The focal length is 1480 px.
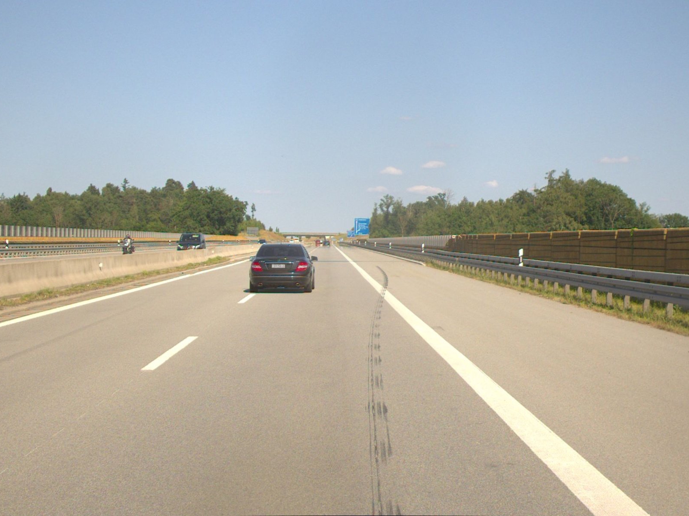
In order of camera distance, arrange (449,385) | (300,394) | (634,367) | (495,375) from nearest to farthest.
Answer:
(300,394) < (449,385) < (495,375) < (634,367)

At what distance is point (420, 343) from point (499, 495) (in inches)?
498

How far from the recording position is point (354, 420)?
12.4 m

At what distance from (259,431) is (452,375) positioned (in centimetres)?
531

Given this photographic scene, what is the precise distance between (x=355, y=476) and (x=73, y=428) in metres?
3.20

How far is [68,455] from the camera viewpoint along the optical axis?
10252 millimetres

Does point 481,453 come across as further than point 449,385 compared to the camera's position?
No

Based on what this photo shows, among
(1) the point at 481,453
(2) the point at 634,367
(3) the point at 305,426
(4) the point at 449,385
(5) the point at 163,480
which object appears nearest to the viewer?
(5) the point at 163,480

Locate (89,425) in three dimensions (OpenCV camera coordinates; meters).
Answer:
(-2.06, 1.35, 11.94)

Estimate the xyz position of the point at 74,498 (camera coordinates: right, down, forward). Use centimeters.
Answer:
(-156, 138, 856)

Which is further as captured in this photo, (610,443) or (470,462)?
(610,443)

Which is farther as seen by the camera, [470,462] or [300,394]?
[300,394]

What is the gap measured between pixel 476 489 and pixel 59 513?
8.31 feet

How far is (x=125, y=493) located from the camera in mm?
8806

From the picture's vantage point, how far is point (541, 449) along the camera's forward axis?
1075 cm

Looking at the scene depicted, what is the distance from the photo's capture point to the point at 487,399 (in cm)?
1405

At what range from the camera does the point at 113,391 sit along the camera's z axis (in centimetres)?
1452

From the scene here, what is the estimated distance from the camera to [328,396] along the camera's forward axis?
14247mm

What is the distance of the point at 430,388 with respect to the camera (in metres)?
15.0

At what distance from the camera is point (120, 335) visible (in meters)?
22.8

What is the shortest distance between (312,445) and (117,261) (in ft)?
126

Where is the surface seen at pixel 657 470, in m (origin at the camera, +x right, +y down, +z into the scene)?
(2.09, 1.41, 9.81)

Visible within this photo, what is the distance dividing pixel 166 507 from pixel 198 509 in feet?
0.66
